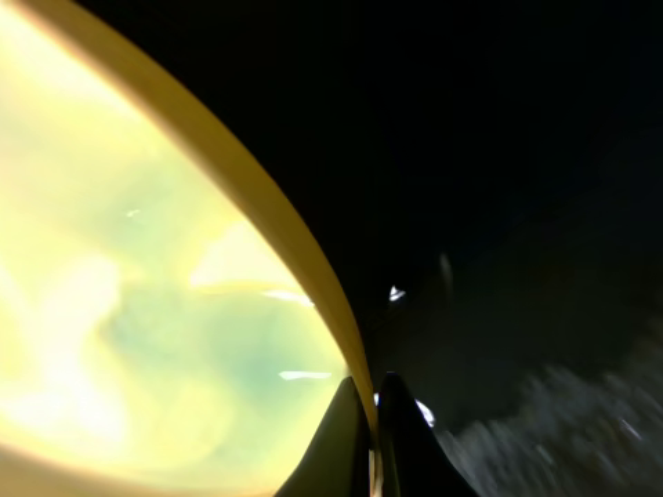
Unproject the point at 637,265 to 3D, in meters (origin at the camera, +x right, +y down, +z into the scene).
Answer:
(0.066, 0.004, 0.091)

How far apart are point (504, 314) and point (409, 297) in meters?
0.02

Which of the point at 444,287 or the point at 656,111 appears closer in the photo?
the point at 656,111

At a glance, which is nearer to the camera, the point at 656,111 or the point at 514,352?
the point at 656,111

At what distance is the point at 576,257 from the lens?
0.304ft

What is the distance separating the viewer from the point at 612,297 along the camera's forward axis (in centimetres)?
9.6

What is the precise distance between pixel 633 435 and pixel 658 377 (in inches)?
0.90

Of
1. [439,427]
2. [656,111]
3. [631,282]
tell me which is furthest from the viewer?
[439,427]

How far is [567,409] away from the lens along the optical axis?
0.381 feet

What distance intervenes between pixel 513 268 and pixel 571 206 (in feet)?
0.06

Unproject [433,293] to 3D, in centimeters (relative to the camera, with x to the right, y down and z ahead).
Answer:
(2.4, 1.1, 10.4)

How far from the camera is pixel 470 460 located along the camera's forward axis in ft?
0.44

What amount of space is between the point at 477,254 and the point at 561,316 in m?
0.03

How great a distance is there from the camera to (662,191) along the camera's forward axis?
3.19 inches

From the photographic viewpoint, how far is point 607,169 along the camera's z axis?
8.0 centimetres

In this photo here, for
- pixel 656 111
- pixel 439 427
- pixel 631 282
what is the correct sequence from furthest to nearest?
pixel 439 427 → pixel 631 282 → pixel 656 111

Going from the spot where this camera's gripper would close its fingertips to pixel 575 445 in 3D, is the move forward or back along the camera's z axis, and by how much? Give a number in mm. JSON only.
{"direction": "forward", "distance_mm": 28}

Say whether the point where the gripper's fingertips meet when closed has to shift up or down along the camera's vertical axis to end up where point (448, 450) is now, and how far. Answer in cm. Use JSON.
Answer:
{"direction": "down", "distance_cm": 2.7}

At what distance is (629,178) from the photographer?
81 millimetres

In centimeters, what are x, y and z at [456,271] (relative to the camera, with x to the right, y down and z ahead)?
(2.8, 0.5, 9.9)

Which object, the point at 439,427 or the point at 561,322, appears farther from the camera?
the point at 439,427

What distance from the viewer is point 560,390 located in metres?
0.11

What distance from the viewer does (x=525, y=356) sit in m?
0.11

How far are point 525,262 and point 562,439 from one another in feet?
0.20

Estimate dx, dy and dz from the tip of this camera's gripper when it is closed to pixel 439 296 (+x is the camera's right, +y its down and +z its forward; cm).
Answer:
(1.9, -2.3, 0.9)

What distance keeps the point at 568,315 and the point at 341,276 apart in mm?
54

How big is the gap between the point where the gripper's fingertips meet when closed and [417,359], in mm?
28
